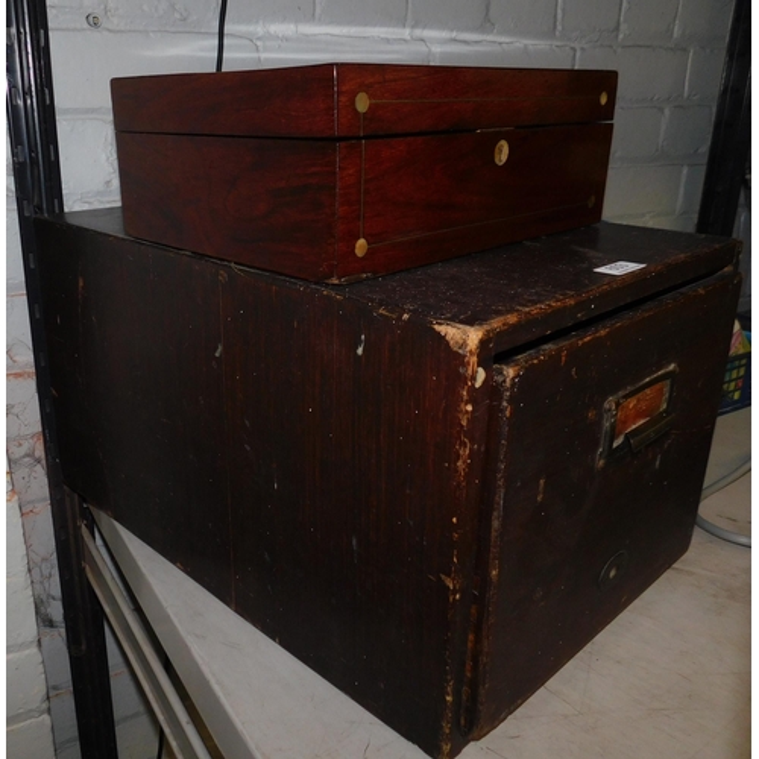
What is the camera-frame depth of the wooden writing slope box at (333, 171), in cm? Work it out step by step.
Opposite edges: (117, 171), (606, 171)
Actual span across the view ≈ 37.7 cm
Apparent span = 606 - 117 = 489 px
Focal length ≈ 780 px
Distance from the camera = focal length * actual span / apparent span = 780 * 37.7 / 489 = 60.1 cm
